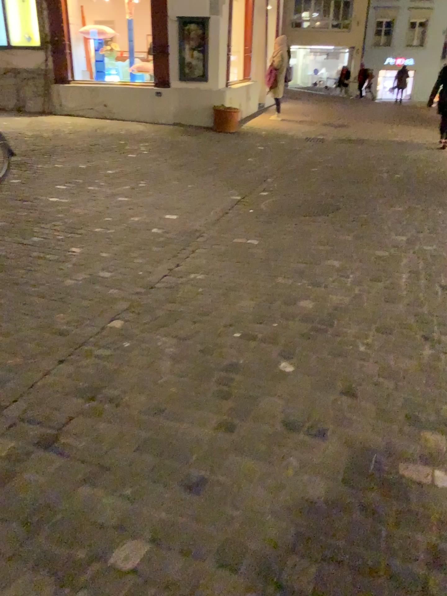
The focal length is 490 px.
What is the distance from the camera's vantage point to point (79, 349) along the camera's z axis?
2336 millimetres

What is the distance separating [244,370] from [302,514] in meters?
0.80

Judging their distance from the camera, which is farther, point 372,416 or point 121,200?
point 121,200

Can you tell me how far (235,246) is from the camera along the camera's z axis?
12.1 feet

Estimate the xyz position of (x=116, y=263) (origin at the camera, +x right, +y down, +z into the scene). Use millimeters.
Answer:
(-707, -189, 3291)

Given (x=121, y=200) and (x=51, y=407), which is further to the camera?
(x=121, y=200)

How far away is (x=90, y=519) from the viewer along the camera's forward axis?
1466mm

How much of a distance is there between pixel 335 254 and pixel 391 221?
104 centimetres

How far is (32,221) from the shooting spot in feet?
12.9

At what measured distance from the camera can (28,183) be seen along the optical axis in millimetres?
4906

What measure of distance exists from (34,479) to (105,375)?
23.8 inches

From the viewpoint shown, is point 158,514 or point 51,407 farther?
point 51,407

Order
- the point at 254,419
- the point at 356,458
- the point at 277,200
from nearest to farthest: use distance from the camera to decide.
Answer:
1. the point at 356,458
2. the point at 254,419
3. the point at 277,200

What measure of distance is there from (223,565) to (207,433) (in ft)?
1.75

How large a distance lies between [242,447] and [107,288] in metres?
1.52

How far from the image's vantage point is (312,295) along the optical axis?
9.57ft

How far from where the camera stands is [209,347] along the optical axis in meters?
2.38

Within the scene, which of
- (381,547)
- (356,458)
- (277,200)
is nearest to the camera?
(381,547)

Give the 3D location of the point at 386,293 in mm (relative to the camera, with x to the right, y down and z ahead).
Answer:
(978, 11, 2951)

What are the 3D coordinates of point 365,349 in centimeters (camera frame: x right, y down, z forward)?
(69, 28, 237)

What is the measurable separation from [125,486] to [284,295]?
1.61 m

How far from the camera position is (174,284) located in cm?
305

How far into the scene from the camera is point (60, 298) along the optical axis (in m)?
2.79
